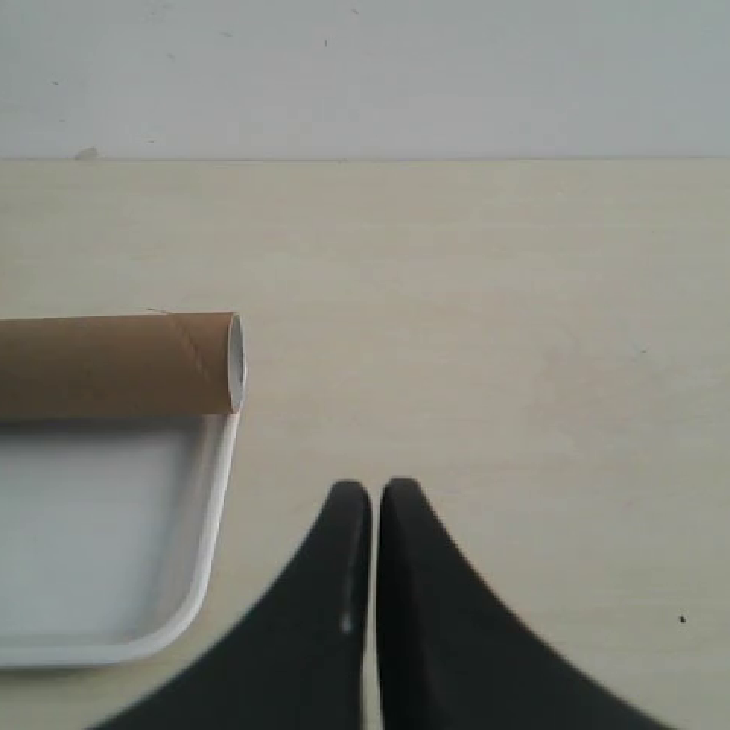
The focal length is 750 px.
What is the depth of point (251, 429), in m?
0.385
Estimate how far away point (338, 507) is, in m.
0.105
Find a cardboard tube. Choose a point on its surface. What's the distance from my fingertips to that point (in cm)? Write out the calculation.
Where the fingertips would meet: pixel (379, 533), depth ≈ 12.0 cm
Cardboard tube: pixel (160, 364), depth ≈ 34.5 cm
Forward = object depth - fingertip depth = 34.5 - 12.0 = 22.5 cm
Right of the fingertips ≈ -10.2 cm
Down from the fingertips ≈ -1.8 cm
Distance = sqrt(forward^2 + right^2 + down^2) = sqrt(22.5^2 + (-10.2)^2 + (-1.8)^2) = 24.8 cm
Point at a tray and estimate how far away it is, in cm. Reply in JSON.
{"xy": [58, 540], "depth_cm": 32.9}
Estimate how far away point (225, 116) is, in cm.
63.4
